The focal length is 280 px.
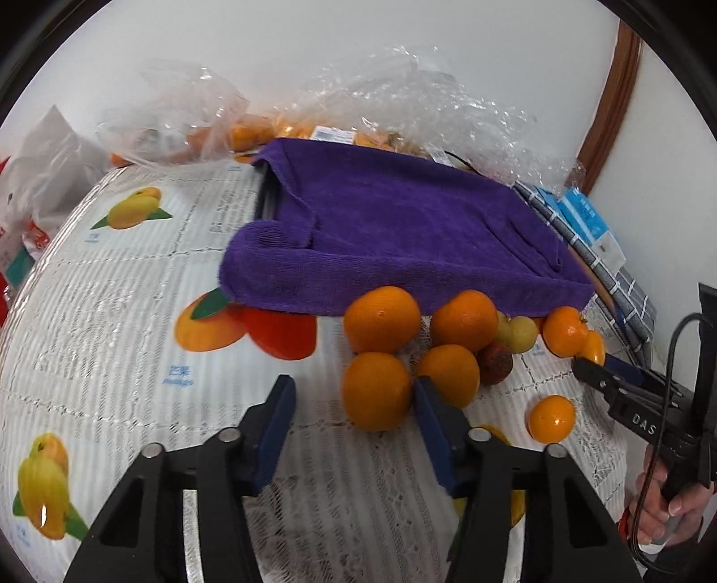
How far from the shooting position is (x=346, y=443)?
11.6 cm

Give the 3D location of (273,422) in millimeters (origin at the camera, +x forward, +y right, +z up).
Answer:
(85, -27, -37)

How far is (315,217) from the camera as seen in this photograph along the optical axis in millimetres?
202

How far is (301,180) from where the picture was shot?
9.76 inches

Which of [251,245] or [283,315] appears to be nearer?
[251,245]

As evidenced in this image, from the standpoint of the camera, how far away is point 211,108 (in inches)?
7.12

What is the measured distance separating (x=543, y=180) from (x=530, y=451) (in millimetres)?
614

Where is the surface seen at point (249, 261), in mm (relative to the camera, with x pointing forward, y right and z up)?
(130, -52, 25)

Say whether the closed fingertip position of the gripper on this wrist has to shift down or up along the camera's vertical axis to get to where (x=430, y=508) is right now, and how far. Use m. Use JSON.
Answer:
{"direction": "down", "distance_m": 0.057}

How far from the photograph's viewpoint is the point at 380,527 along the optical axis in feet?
0.30

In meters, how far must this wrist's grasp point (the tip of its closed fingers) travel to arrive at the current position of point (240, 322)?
0.07

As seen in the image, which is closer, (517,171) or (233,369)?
(233,369)

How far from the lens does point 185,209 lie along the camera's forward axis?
0.20 m

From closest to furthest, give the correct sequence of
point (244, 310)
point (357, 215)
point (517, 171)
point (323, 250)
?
point (244, 310), point (323, 250), point (357, 215), point (517, 171)

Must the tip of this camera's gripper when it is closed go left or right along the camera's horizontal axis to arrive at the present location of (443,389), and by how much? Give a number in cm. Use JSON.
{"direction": "right", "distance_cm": 4.1}

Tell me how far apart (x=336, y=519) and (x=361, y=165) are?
0.32 metres

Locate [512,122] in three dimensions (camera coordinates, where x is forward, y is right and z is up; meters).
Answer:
(0.345, 0.285, 0.336)

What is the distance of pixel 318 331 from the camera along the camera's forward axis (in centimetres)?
15.3

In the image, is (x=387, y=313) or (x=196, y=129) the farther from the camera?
(x=196, y=129)

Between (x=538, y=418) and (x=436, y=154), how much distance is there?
360 mm

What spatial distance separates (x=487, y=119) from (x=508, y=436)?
0.50 meters

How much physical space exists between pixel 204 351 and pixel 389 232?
0.17 metres

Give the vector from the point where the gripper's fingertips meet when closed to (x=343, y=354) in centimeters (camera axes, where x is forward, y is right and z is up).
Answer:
(1.7, -0.5, 1.1)

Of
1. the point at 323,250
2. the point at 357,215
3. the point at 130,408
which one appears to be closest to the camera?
the point at 130,408

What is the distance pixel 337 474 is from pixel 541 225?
0.35 meters

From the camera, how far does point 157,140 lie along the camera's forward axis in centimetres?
19.5

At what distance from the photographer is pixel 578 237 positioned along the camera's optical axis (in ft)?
0.86
